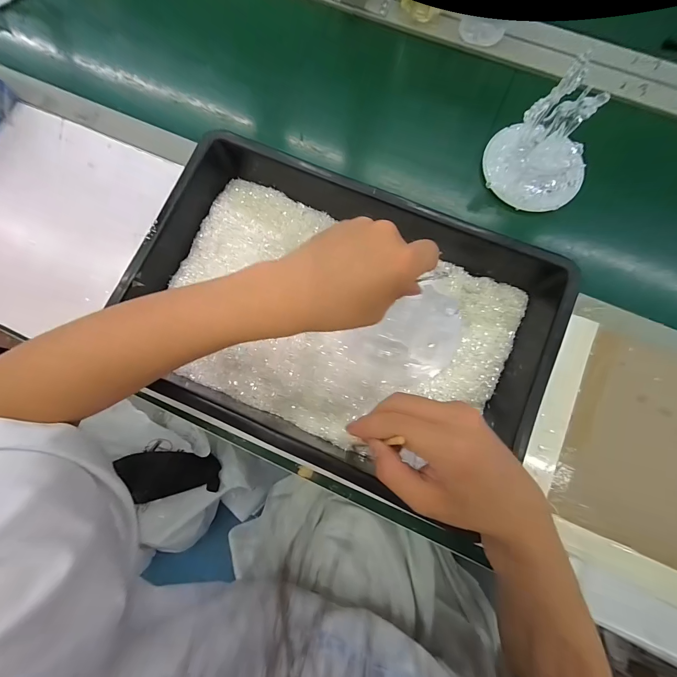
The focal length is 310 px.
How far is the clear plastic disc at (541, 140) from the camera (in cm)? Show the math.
Edges: (497, 198), (609, 94)
Real size ≈ 18.5 cm
Size in pixels = √((609 − 497)² + (198 − 94)²) = 153 px
Depth = focal length × real size ÷ size in pixels = 310 × 18.5 ÷ 153 = 37.5 cm
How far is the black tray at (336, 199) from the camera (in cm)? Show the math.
Edges: (135, 252), (541, 402)
Real size ≈ 45.5 cm
Size in pixels = √((541 − 135)² + (402 − 252)²) = 433 px
Depth = focal length × real size ÷ size in pixels = 310 × 45.5 ÷ 433 = 32.6 cm
